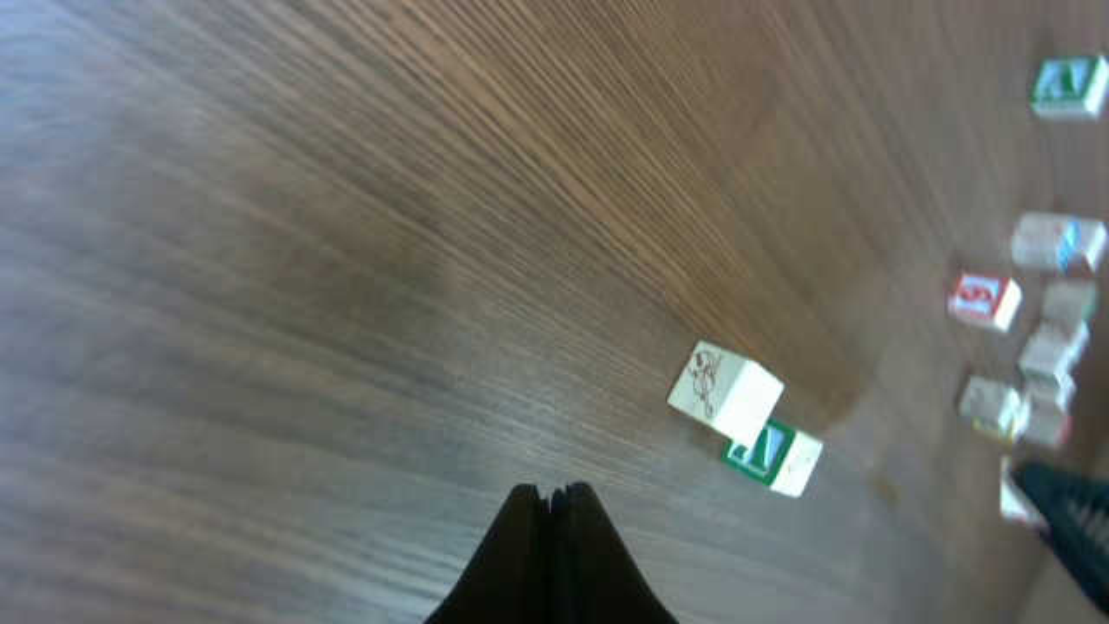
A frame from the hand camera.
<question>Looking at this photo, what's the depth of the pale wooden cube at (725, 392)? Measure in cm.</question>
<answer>21.8 centimeters</answer>
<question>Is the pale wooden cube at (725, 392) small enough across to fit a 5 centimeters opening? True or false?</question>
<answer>true</answer>
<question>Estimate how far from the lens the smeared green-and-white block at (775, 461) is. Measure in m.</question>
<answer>0.252 meters</answer>
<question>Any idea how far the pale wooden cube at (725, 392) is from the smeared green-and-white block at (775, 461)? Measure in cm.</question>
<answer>6.0 centimeters</answer>
